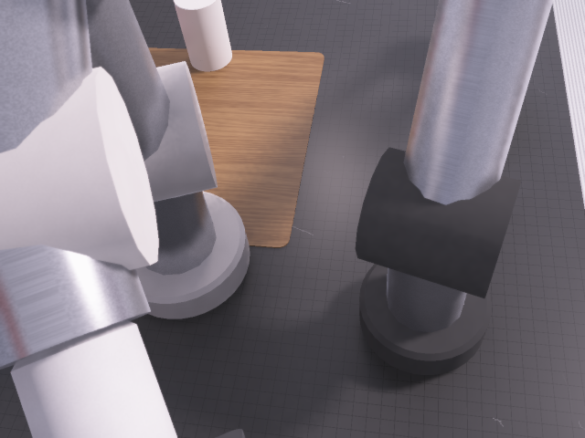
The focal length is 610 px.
Q: distance camera the cylinder seen at (x=205, y=33)
Report lengths in mm.
A: 674 mm
Q: Tell me how far into the scene point (x=121, y=102) sits, measured from the camera. Report lengths in mm.
A: 296 mm
Q: Quick one: depth of point (x=234, y=243)? Report lengths in mm.
A: 525 mm
Q: Distance between the cylinder seen at (x=205, y=33) and point (x=228, y=228) please
Report lengths in mm.
A: 257 mm
